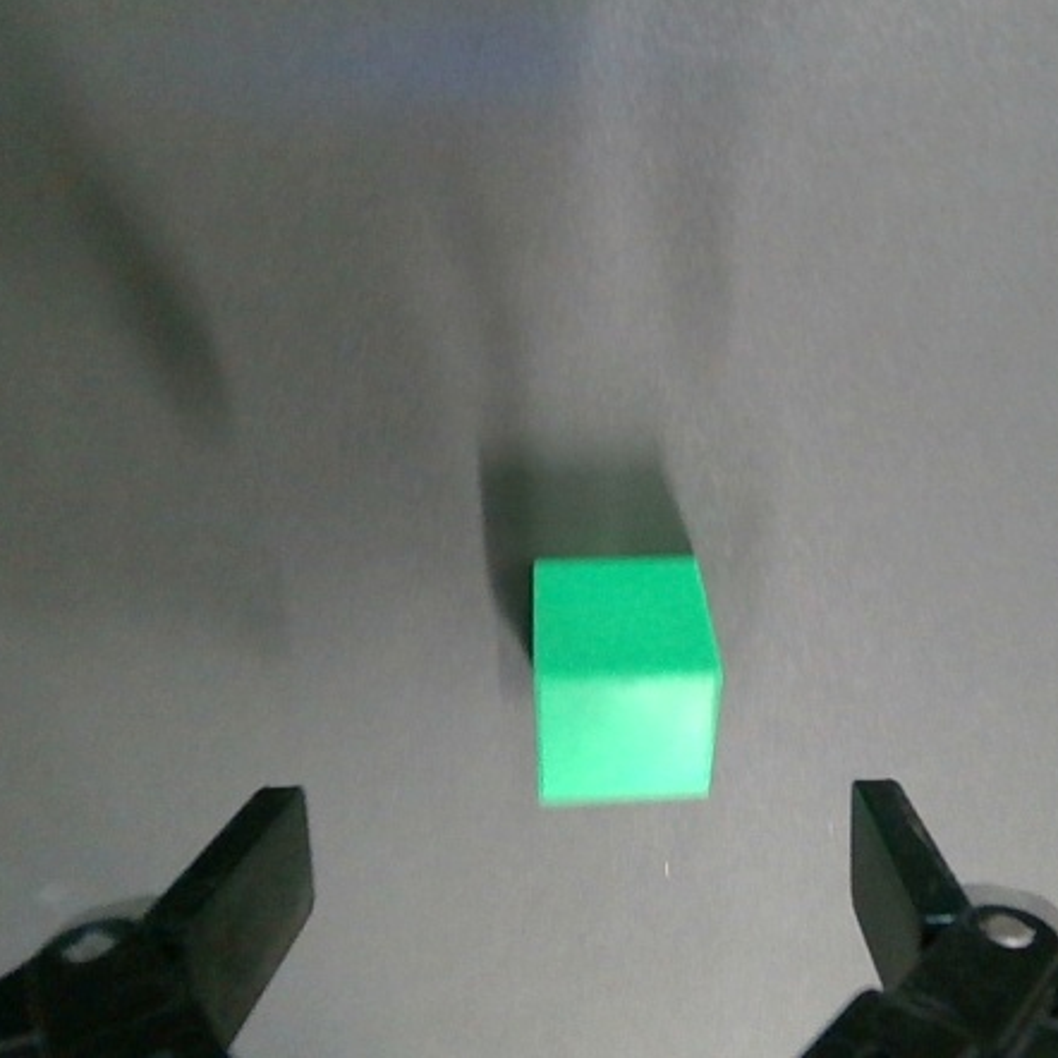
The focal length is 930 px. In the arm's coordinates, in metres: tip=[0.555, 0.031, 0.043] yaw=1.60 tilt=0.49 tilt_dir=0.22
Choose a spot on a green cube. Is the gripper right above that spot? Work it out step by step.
Green cube: pixel (625, 652)
Going straight down, the gripper lands at: (578, 766)
Offset right in the picture ≈ 0.011 m
Offset up in the picture ≈ 0.021 m
Picture right, in the arm's axes = (cos(yaw), sin(yaw)) = (cos(1.60), sin(1.60)) = (-0.029, 1.000)
Picture up, in the arm's axes = (-sin(yaw), cos(yaw)) = (-1.000, -0.029)
Move = offset right × picture right + offset up × picture up = 0.011 × (-0.029, 1.000) + 0.021 × (-1.000, -0.029) = (-0.021, 0.010) m
Target = tip + move = (0.555, 0.031) + (-0.021, 0.010) = (0.534, 0.041) m
Length of the move = √((-0.021)² + 0.010²) = 0.023 m
Lined up (within 0.02 m)? 0.023 ≥ 0.02, so no
